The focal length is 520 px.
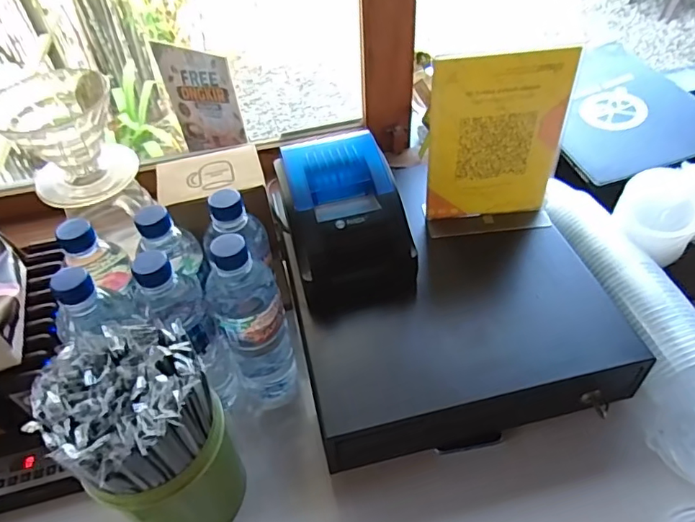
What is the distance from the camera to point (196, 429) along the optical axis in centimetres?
40.2

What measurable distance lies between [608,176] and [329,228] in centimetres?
43.3

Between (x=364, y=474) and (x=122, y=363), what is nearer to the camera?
(x=122, y=363)

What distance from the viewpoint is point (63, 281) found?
43.8cm

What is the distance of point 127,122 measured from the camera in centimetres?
225.6

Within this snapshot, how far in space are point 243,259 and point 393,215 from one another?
17.7cm

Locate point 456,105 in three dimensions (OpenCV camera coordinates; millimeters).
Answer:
(114, -162, 544)

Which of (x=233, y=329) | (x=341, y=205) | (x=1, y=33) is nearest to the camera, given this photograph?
(x=233, y=329)

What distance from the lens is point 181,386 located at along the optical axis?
0.379 metres

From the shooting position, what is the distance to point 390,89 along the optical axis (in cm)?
75.7

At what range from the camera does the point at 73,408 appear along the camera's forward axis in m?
0.380

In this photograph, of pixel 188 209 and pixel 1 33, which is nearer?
pixel 188 209

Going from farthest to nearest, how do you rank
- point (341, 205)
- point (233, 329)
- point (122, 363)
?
1. point (341, 205)
2. point (233, 329)
3. point (122, 363)

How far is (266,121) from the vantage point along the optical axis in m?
2.813

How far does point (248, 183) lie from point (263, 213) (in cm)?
3.6

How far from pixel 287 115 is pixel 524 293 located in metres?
2.476

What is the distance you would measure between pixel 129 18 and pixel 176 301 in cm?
240.4

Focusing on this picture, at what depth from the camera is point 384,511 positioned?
52.2 centimetres

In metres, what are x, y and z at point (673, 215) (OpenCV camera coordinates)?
(0.395, -0.055, 0.631)

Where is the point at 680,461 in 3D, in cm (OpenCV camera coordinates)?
(32.9, 19.7, 51.4)

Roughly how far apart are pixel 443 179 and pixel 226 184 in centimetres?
24.8

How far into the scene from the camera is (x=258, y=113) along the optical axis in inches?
111.60

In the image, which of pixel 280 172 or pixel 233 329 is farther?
pixel 280 172
